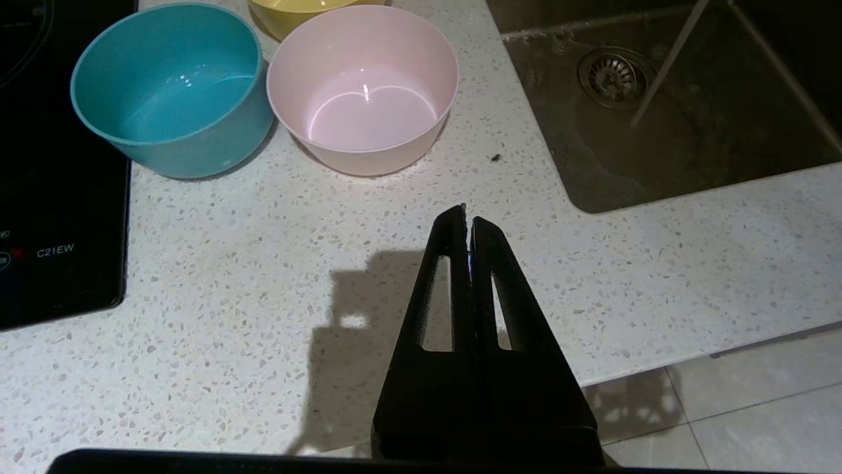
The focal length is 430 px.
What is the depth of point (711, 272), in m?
0.261
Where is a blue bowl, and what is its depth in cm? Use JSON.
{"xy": [173, 85], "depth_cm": 30.7}
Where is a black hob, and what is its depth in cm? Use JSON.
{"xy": [60, 230], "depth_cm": 26.1}
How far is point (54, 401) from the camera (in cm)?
22.6
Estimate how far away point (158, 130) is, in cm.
29.1
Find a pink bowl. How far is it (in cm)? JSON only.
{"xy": [363, 85], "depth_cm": 31.5}
